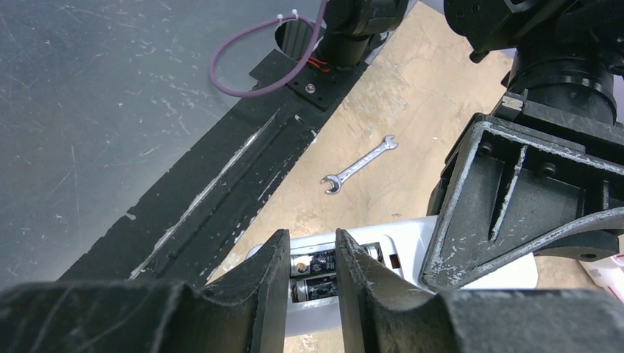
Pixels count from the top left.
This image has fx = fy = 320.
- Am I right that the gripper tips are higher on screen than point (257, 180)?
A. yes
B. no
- B.
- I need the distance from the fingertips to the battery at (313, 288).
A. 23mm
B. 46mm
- A.
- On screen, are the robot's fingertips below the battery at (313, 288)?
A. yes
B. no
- B.
